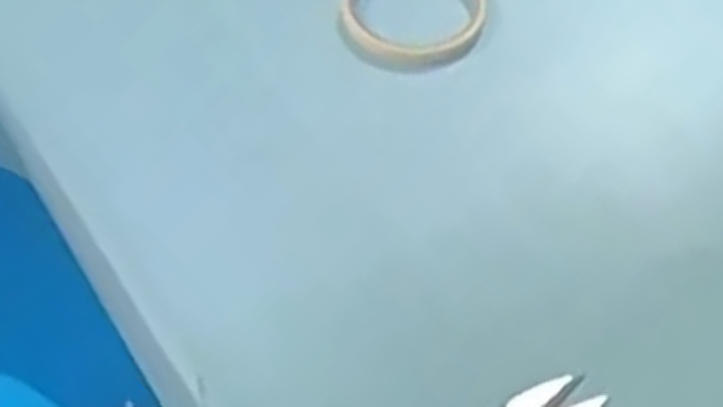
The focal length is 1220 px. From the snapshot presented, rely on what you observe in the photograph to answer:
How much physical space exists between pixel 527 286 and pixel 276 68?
0.666 ft

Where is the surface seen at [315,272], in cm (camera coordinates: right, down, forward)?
(-2.4, 3.7, 64.2)

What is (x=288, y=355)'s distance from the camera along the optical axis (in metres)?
0.594

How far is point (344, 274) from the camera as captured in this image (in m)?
0.641

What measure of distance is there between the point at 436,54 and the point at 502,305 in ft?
0.603

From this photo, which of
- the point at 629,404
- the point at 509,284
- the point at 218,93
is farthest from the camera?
the point at 218,93

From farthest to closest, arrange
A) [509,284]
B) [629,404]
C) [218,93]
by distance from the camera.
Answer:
1. [218,93]
2. [509,284]
3. [629,404]

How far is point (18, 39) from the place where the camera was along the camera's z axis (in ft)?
2.295

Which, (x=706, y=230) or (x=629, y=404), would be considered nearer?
(x=629, y=404)

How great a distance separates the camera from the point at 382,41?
73.4 centimetres

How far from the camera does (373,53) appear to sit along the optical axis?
2.398 ft

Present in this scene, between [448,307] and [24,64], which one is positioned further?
[24,64]

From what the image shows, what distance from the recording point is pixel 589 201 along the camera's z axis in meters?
0.659

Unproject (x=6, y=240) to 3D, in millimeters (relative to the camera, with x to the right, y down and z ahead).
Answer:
(-410, 42, 1410)

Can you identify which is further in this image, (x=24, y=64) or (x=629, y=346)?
(x=24, y=64)

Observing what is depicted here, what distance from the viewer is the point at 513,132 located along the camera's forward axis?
694mm

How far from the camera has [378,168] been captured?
26.75 inches

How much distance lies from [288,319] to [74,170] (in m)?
0.141

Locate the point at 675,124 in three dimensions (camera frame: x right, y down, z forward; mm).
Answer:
(179, -45, 697)

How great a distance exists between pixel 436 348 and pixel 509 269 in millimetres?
66

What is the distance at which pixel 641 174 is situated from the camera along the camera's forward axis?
672 mm

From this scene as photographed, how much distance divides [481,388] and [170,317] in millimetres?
157

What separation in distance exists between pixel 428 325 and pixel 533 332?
5.2 centimetres
